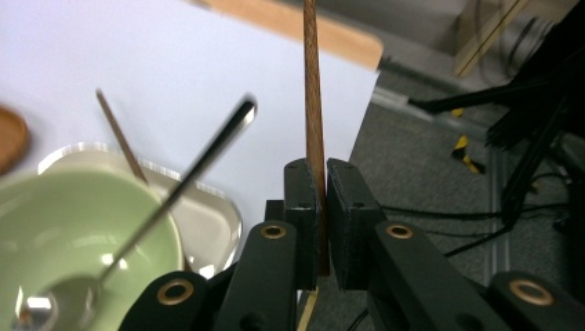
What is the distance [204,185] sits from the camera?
0.773 ft

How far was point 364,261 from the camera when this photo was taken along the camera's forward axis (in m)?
0.076

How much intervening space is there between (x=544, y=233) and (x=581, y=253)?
9.9 centimetres

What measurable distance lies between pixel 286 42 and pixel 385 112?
931 mm

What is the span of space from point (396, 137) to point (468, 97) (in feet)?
0.980

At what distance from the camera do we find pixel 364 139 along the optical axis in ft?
3.626

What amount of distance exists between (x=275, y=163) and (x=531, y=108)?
3.714 feet

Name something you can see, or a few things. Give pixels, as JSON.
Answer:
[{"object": "brown wooden chopstick", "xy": [313, 83]}]

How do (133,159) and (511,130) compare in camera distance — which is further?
(511,130)

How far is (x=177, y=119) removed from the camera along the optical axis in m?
0.266

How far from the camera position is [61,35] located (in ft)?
0.997

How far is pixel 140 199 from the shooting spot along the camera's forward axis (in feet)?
0.532

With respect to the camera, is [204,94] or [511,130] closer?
[204,94]

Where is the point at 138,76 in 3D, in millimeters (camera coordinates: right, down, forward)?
(-148, -86, 288)

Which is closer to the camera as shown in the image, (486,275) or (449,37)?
(486,275)

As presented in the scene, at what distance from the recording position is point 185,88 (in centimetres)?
28.7

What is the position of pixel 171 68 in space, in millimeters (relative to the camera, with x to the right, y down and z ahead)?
(-120, -97, 299)

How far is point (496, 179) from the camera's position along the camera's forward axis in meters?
1.081
